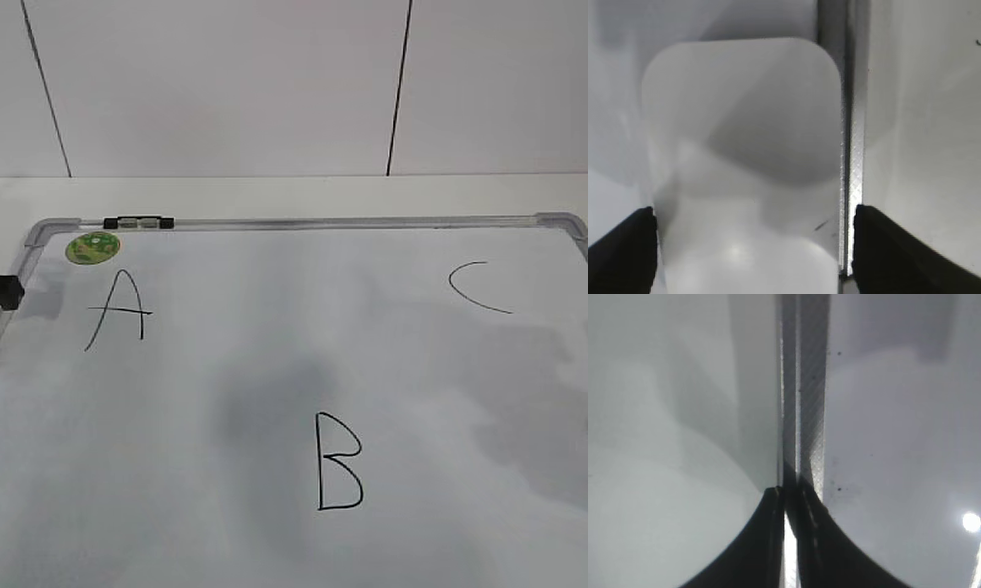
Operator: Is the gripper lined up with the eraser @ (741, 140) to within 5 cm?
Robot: Yes.
